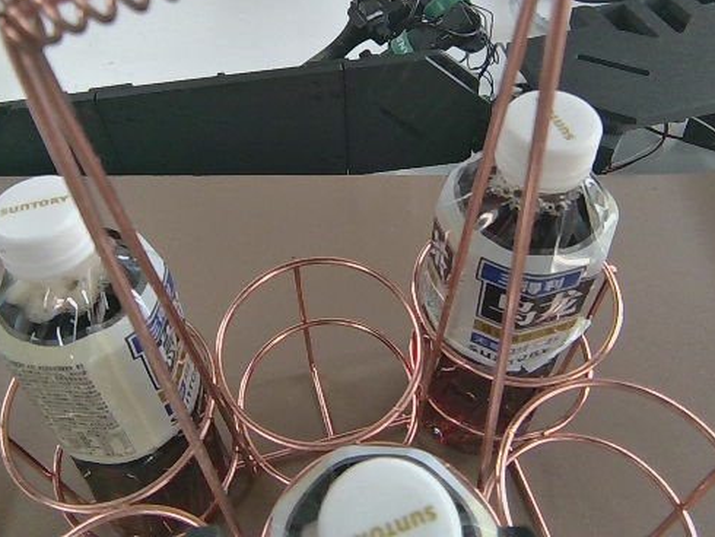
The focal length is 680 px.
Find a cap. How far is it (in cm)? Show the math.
Location: (41, 238)
Edges: (16, 186), (58, 274)
Span in the image = √((58 − 16)² + (274 − 186)²) = 98 px
True span ≈ 3.1 cm
Distance = focal length × true span / span in the image = 680 × 3.1 / 98 = 21.5 cm
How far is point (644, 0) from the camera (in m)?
0.577
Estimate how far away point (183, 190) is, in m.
0.495
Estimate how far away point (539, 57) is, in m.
0.533
